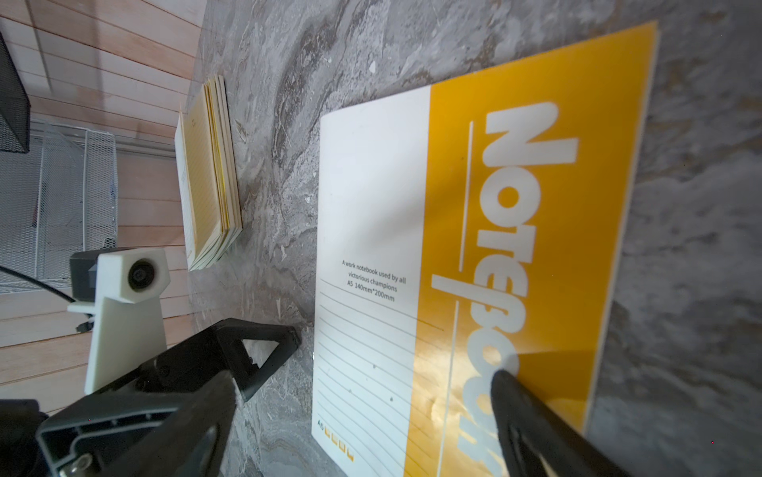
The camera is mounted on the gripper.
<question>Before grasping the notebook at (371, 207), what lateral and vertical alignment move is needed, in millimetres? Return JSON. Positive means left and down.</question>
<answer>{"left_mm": -2, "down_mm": -34}</answer>
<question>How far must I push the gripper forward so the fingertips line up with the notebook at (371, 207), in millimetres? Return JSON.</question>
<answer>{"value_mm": 79}</answer>
